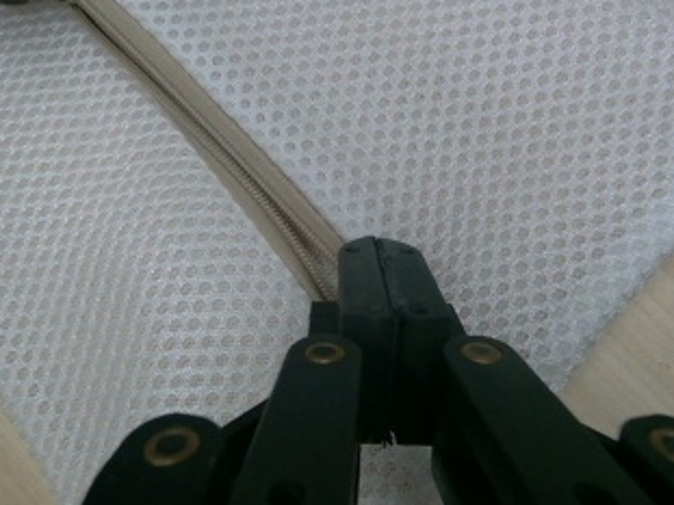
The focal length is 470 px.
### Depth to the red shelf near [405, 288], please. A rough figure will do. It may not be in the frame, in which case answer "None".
None

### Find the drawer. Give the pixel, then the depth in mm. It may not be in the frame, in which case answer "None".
None

